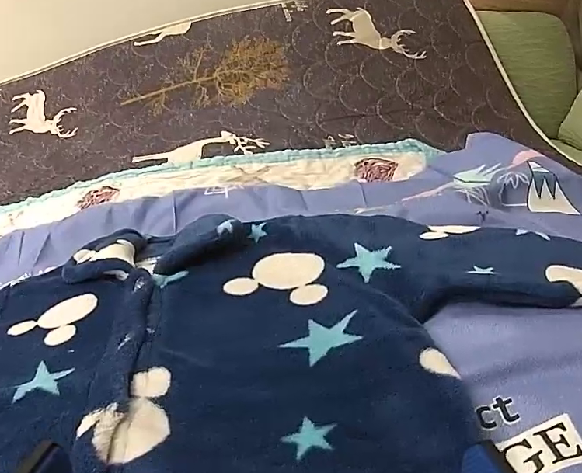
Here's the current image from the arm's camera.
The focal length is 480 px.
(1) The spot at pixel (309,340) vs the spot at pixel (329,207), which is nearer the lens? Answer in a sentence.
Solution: Between the spot at pixel (309,340) and the spot at pixel (329,207), the lens is nearest to the spot at pixel (309,340).
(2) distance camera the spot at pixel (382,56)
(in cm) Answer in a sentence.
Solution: Judging by eye, the spot at pixel (382,56) is 123.2 cm from the camera.
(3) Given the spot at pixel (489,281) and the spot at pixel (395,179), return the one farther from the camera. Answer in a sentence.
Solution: When the spot at pixel (489,281) and the spot at pixel (395,179) are compared by camera distance, the farther is the spot at pixel (395,179).
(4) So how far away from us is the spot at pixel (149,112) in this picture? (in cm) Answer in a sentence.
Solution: The distance between the lens and the spot at pixel (149,112) is 122.9 cm.
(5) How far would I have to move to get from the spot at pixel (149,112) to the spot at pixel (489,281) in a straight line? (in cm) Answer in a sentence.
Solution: The distance of the spot at pixel (149,112) from the spot at pixel (489,281) is about 110.0 cm.
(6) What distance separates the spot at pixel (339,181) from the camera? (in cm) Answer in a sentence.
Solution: The estimated depth of the spot at pixel (339,181) from the camera is 94.5 cm.
